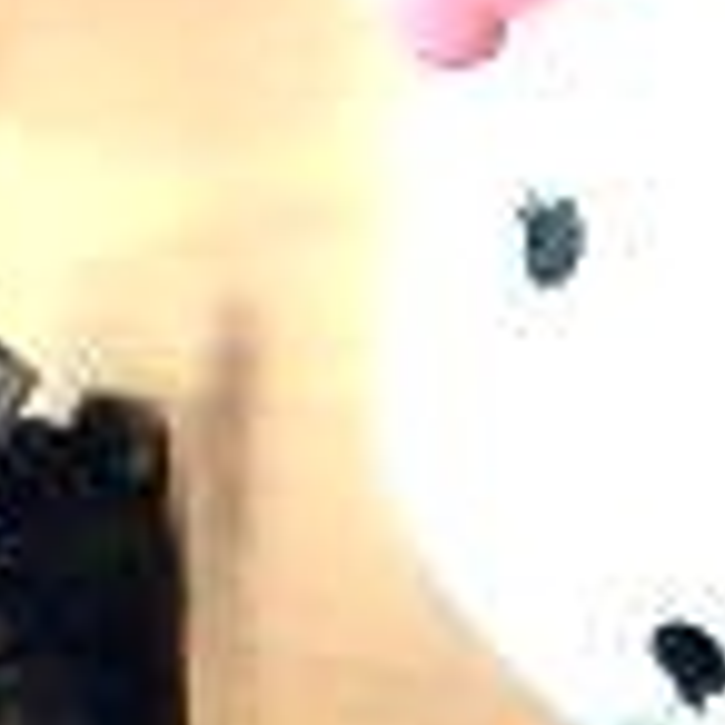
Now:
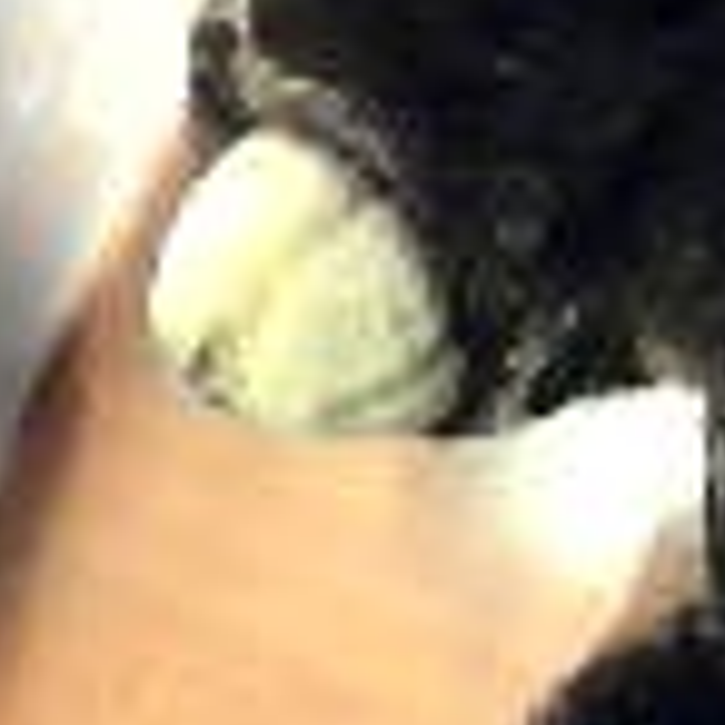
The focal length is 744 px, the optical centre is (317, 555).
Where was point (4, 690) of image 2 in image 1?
out of view
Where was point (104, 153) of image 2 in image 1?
out of view
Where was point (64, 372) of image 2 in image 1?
out of view
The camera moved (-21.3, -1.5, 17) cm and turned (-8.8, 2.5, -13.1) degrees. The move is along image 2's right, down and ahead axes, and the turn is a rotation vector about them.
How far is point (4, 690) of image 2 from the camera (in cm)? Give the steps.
Match in image 1: out of view, so can't triangulate
Depth by eye ≈ 23.4 cm
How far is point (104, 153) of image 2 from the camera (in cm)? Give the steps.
Match in image 1: out of view, so can't triangulate
Depth by eye ≈ 15.9 cm
